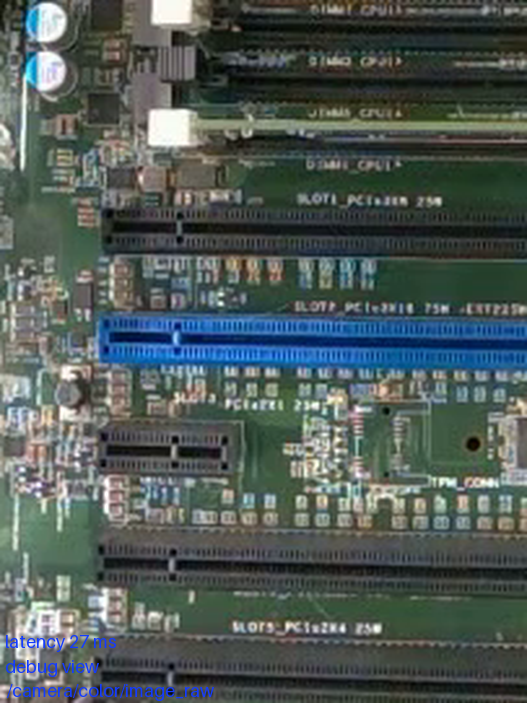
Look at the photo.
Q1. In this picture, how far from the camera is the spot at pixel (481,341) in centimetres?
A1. 19.1

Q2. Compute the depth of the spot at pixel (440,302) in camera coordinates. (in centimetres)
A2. 19.7

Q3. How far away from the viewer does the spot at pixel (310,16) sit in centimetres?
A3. 19.3

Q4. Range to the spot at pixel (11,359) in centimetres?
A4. 20.6

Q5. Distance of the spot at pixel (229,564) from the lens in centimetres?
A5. 20.3

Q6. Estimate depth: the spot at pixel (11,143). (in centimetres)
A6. 20.2

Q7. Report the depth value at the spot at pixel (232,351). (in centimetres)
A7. 19.6

